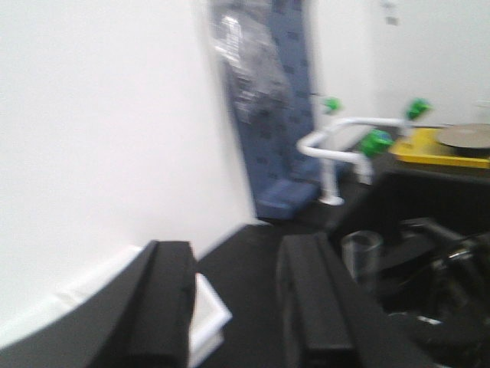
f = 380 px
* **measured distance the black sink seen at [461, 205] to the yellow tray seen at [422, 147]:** 23.4 cm
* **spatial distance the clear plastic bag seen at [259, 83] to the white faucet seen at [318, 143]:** 21.5 cm
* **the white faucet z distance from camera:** 91.8 cm
